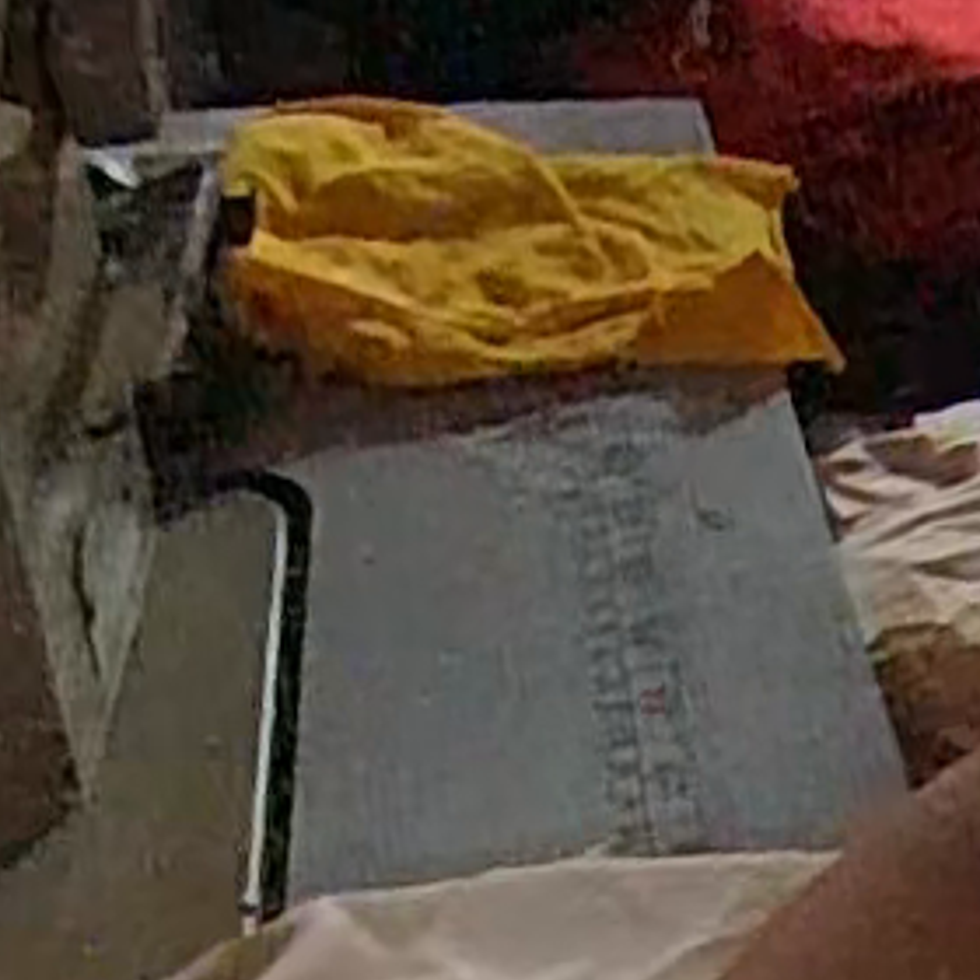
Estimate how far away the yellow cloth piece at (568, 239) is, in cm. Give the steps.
Opposite edges: (222, 258), (793, 258)
Physical span: about 16.6 cm
Span in pixels = 793 - 222 = 571 px
Focal length: about 2090 px
Distance from the camera = focal length * physical span / span in pixels = 2090 * 16.6 / 571 = 60.8 cm
